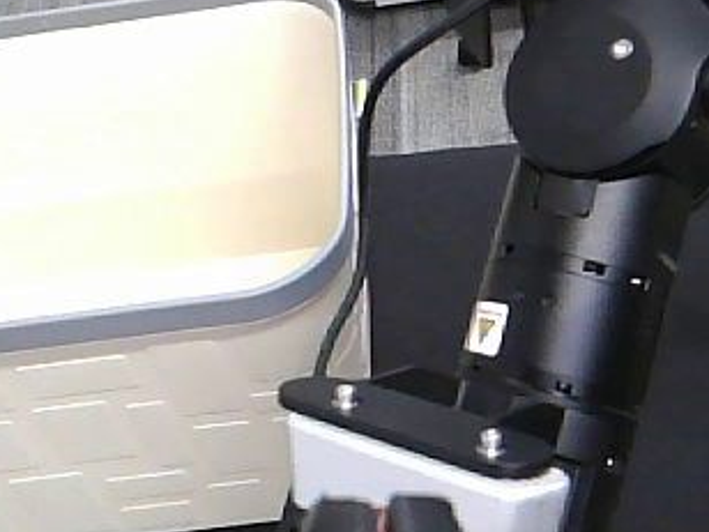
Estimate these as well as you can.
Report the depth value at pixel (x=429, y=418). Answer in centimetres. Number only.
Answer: 33.5
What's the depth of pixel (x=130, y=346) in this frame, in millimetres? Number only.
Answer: 535
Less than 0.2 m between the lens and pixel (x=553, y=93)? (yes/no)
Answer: no
